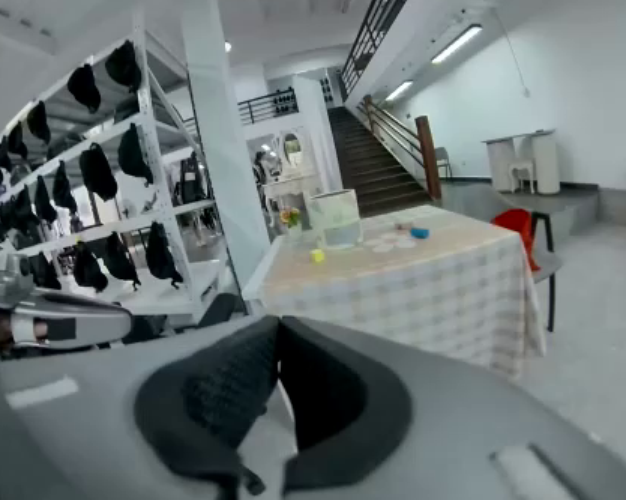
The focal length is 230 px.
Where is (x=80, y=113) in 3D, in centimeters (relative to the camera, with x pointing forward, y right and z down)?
(76.8, -138.3, -75.7)

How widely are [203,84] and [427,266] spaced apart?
4.672 feet

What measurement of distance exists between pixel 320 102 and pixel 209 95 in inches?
89.88

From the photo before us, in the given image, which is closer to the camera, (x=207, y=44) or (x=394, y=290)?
(x=394, y=290)

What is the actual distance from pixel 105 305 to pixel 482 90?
4.381 m

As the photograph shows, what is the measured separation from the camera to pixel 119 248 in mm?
776

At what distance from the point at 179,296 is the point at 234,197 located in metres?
0.616

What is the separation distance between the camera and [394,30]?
2.437 meters

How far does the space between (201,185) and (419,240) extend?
48.33 inches

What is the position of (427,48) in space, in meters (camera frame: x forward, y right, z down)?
(2.745, 2.077, -3.244)

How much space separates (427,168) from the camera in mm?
3184

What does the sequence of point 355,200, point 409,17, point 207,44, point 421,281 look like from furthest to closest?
point 409,17 → point 207,44 → point 355,200 → point 421,281

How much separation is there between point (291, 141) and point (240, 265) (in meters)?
2.962

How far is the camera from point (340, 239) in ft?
2.536

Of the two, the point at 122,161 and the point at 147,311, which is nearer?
the point at 122,161

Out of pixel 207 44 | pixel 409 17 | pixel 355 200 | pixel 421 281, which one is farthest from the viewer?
pixel 409 17

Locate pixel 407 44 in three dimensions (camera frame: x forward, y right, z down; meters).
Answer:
(2.473, 1.558, -2.985)

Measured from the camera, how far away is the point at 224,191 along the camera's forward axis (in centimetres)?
120.4

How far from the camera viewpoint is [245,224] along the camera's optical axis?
4.175ft

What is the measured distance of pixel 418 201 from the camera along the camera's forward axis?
342.8 cm

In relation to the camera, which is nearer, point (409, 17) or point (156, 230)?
point (156, 230)

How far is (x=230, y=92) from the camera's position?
1.081 metres

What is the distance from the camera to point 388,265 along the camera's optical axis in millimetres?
597
